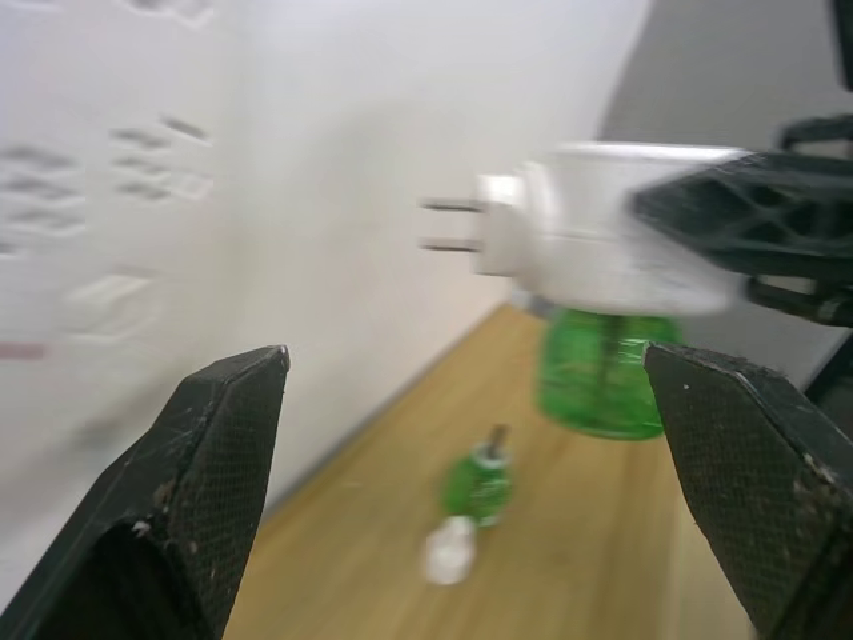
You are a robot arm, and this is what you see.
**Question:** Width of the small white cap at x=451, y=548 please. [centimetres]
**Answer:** 3.0

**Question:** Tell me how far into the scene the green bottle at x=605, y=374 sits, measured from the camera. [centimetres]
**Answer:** 16.1

